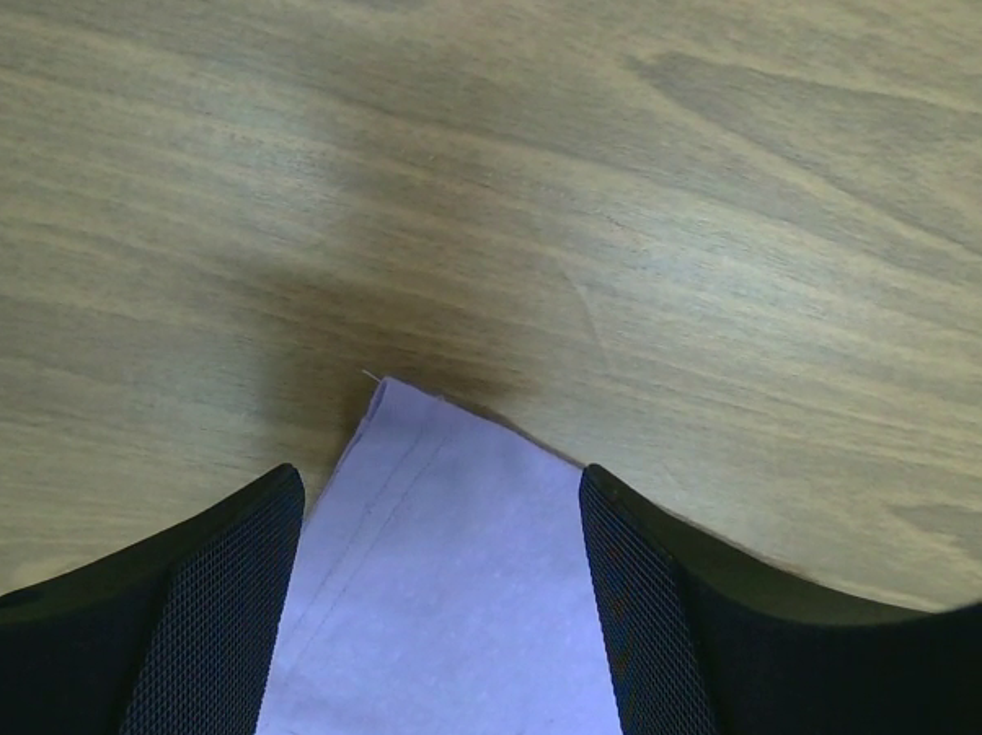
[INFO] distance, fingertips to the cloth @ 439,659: 8.1 centimetres
